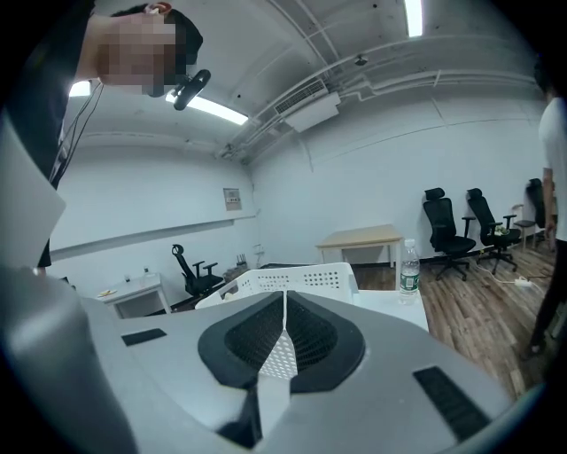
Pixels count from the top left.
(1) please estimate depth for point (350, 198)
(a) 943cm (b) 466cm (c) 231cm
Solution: c
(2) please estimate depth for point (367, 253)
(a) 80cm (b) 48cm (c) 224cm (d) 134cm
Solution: c
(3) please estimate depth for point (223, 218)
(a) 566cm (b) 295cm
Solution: b
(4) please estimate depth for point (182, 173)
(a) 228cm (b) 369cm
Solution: a
